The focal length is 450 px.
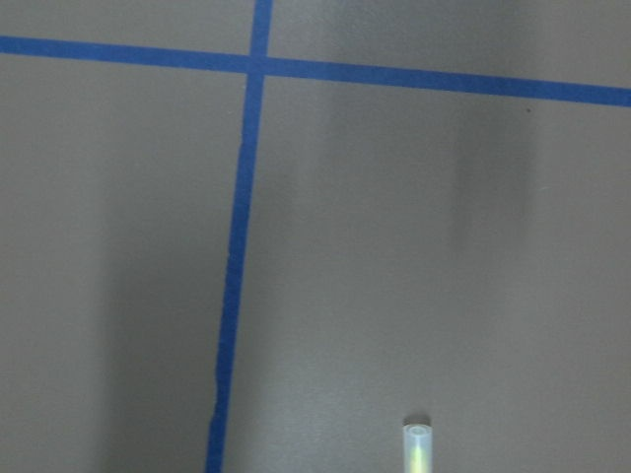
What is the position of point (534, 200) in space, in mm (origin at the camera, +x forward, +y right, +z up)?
(255, 123, 19)

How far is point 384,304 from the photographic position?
26.2 cm

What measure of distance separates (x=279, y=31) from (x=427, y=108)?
0.307 ft

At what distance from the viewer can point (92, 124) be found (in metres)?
0.263

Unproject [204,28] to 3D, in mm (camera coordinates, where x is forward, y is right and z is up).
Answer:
(257, -63, 117)

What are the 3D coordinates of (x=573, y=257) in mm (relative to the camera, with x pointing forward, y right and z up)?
(256, 145, -13)

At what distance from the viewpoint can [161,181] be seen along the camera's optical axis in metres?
0.263

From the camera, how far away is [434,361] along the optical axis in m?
0.263

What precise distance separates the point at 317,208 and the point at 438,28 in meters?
0.120

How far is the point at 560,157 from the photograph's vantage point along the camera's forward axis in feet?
0.828

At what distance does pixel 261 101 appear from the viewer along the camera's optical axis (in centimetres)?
25.8

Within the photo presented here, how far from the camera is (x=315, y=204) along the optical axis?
260mm

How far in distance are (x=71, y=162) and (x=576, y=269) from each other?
296 millimetres

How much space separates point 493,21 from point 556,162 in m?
0.085

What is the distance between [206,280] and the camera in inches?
10.46

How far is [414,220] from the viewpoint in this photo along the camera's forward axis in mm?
258

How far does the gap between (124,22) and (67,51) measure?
38 mm

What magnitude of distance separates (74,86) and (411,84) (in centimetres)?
19.3
